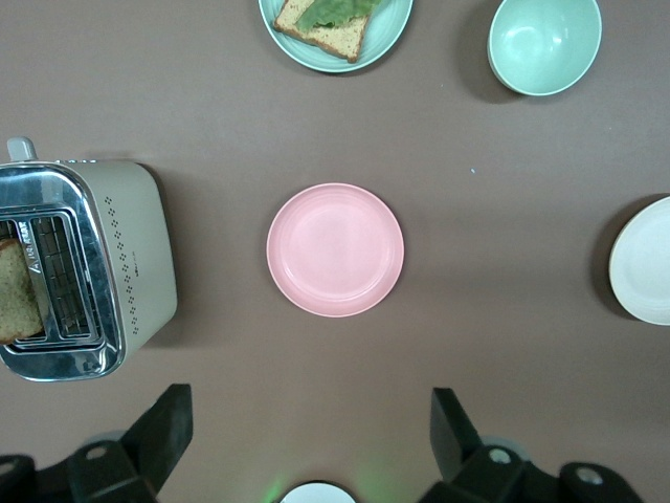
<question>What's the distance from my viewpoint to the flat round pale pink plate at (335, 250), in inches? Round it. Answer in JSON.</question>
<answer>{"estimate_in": 24}</answer>
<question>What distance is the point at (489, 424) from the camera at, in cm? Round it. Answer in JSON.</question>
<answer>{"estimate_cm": 68}</answer>
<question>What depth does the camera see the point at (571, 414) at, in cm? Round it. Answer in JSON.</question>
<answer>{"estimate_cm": 67}</answer>
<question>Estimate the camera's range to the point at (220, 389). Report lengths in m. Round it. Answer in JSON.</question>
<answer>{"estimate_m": 0.67}</answer>
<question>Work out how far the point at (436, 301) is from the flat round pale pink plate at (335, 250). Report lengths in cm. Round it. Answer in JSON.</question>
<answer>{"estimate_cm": 18}</answer>
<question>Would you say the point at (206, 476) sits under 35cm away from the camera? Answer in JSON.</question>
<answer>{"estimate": false}</answer>
